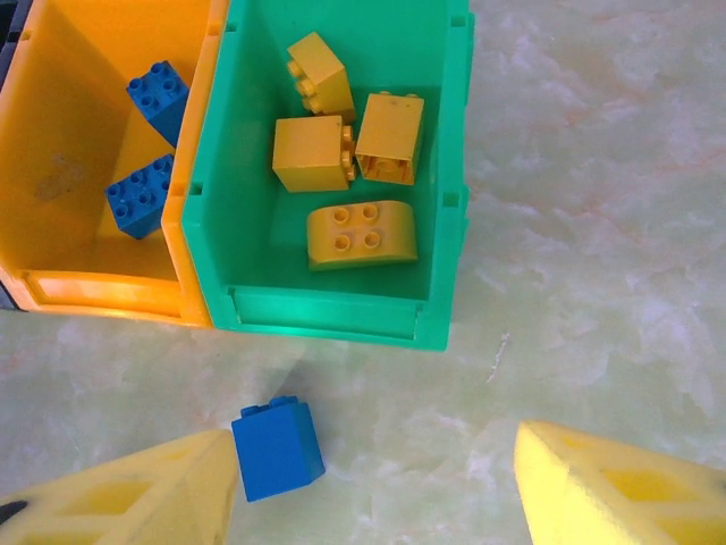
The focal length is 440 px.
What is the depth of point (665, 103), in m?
0.26
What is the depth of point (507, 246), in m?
0.25
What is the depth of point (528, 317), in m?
0.24
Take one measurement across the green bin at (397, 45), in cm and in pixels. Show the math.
Real size ≈ 12.1 cm
Edges: (197, 151), (462, 176)
Size in the image = √((462 - 197)² + (176 - 151)²) = 266 px
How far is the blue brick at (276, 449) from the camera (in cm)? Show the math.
Real size ≈ 4.0 cm
Edges: (266, 406), (287, 491)
Size in the image = √((287 - 266)² + (491 - 406)²) = 88 px
Distance = focal length × real size / size in the image = 440 × 4.0 / 88 = 20.0 cm
